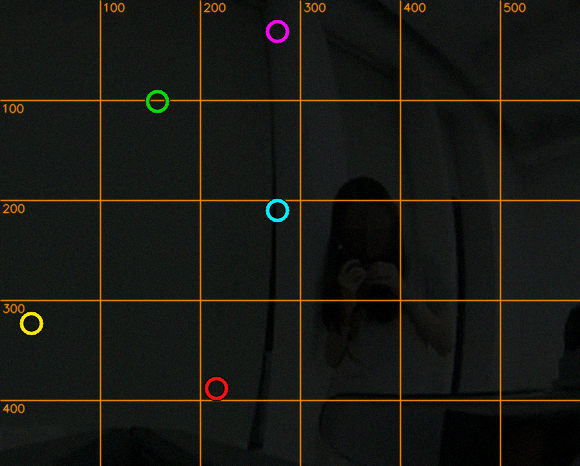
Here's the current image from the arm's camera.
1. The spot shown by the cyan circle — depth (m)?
1.50 metres
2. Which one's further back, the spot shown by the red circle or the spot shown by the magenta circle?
the spot shown by the magenta circle
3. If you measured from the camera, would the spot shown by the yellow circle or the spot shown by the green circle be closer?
the spot shown by the yellow circle
